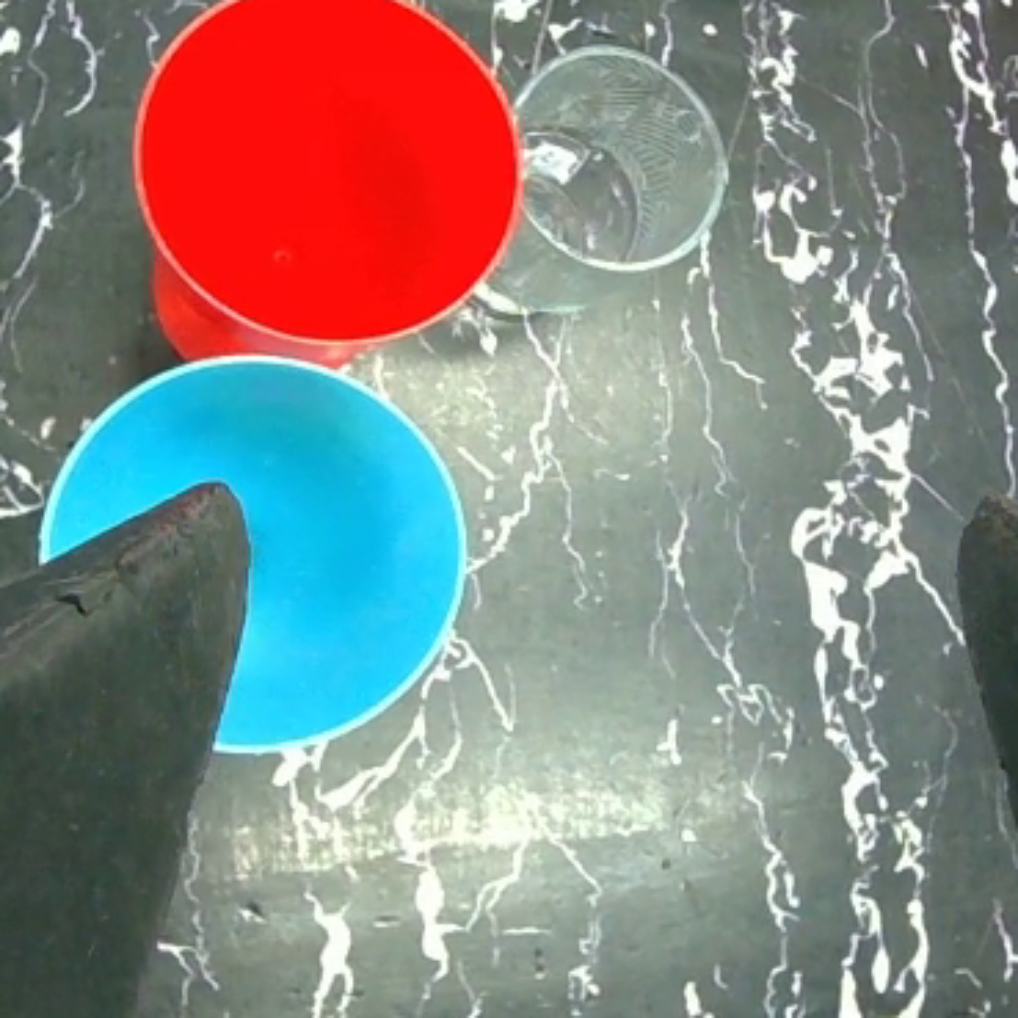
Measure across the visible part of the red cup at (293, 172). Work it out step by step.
Real size ≈ 8.4 cm
Endpoints: (136, 172), (520, 172)
Size in pixels = 520 - 136 = 384 px
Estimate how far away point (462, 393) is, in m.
0.434
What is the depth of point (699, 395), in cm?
46.7
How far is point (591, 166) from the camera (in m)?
0.417
